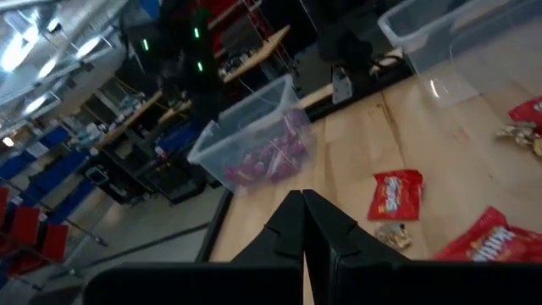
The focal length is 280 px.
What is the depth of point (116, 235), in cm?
361.7
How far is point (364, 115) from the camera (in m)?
0.587
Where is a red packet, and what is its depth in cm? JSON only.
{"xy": [400, 183], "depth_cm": 38.0}
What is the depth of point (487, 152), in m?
0.349
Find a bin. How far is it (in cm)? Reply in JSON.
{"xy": [252, 146], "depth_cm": 54.9}
